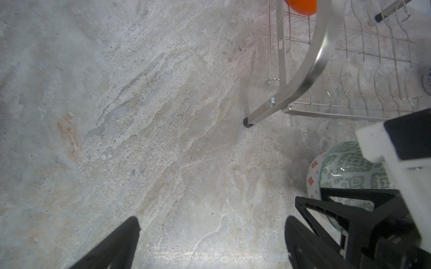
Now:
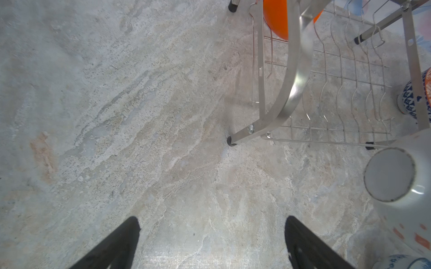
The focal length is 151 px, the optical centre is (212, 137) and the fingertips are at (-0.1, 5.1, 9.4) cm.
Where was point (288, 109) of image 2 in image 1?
[312, 77]
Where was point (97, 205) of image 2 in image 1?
[119, 182]
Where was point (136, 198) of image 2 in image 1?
[156, 176]
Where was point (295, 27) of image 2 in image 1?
out of view
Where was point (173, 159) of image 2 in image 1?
[191, 140]
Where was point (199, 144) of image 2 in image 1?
[215, 125]
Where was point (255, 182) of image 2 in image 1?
[272, 163]
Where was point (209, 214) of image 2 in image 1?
[226, 194]
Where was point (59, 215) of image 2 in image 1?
[85, 191]
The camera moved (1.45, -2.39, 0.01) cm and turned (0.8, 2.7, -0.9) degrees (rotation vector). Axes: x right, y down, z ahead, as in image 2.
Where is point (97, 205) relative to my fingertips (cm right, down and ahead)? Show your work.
Match in image 1: (119, 182)
Lens distortion: small, but non-square pixels can throw off triangulation
Estimated depth ≈ 19.0 cm
Right of the camera ≈ -14.4 cm
Down from the camera ≈ 7.9 cm
Offset = (right, down, depth) − fingertips = (-14.4, 7.9, 19.0) − (-0.1, 5.1, 9.4) = (-14.3, 2.8, 9.6) cm
Is that point where the fingertips would close? no
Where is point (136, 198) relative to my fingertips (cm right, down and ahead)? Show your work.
Match in image 1: (156, 176)
Lens distortion: small, but non-square pixels can throw off triangulation
Estimated depth ≈ 20.1 cm
Right of the camera ≈ -10.0 cm
Down from the camera ≈ 7.5 cm
Offset = (right, down, depth) − fingertips = (-10.0, 7.5, 20.1) − (-0.1, 5.1, 9.4) = (-9.9, 2.4, 10.7) cm
Is that point where the fingertips would close? no
